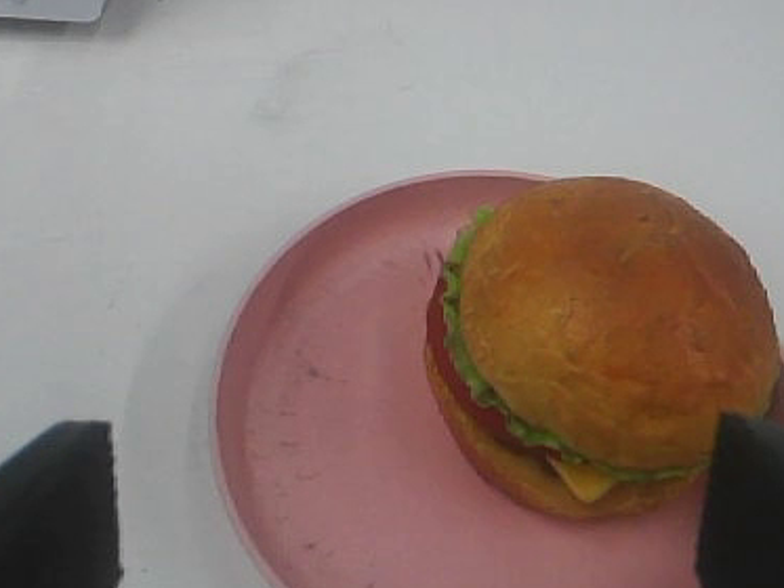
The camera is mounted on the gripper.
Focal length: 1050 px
Are my fingertips within 18 inches of the pink plate near x=339, y=473? Yes or no?
Answer:
yes
